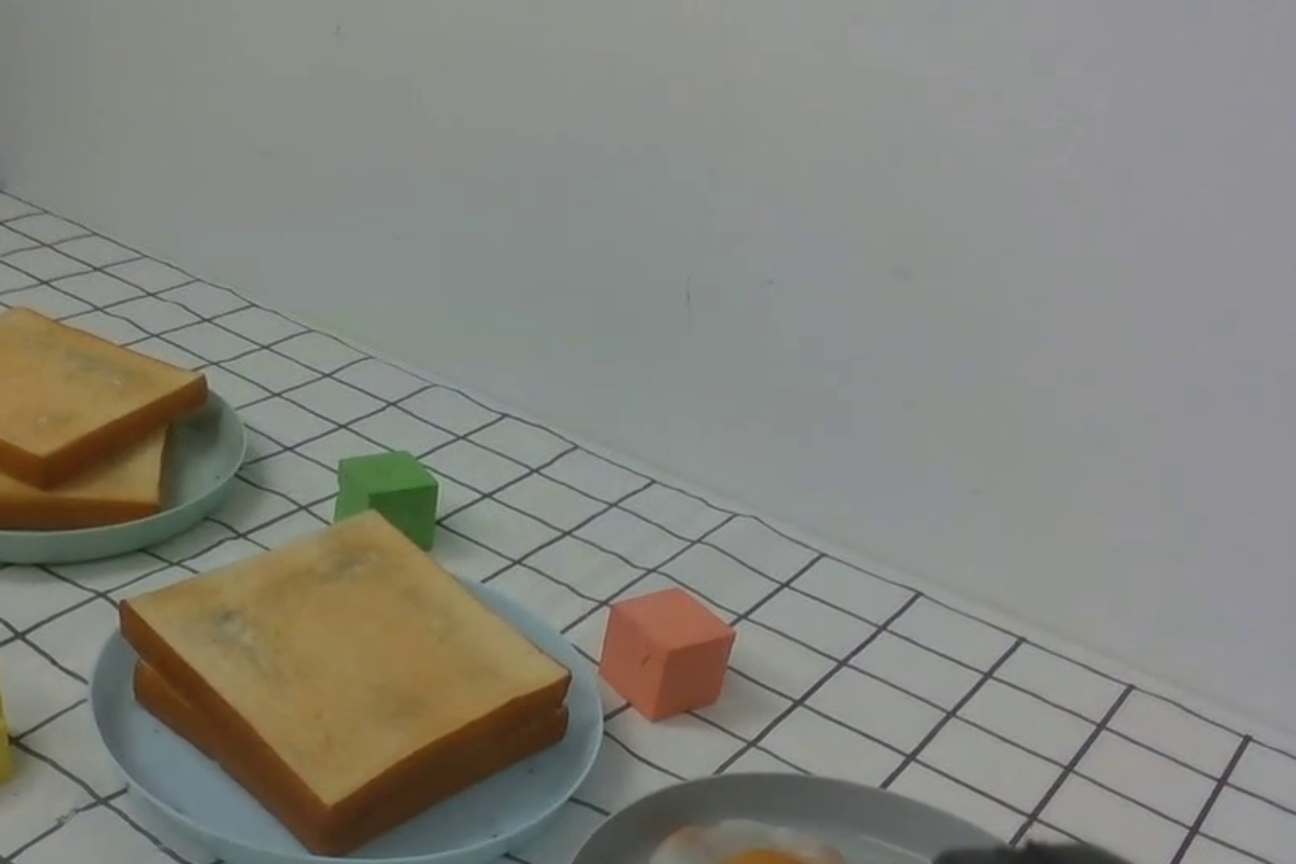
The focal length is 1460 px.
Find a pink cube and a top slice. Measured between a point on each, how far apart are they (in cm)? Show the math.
Pink cube: at (665, 654), depth: about 55.2 cm
Top slice: at (21, 391), depth: about 67.2 cm
Offset in the image plane: about 30.2 cm
Depth offset = 67.2 - 55.2 = 12.0 cm
Distance = sqrt(offset in the image plane^2 + depth offset^2) = sqrt(30.2^2 + 12.0^2) = 32.5 cm
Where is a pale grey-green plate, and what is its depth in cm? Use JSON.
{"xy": [208, 452], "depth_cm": 70.2}
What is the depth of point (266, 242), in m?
0.87
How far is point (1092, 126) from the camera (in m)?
0.57
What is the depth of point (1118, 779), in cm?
56.8
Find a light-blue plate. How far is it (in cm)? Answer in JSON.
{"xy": [487, 818], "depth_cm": 50.7}
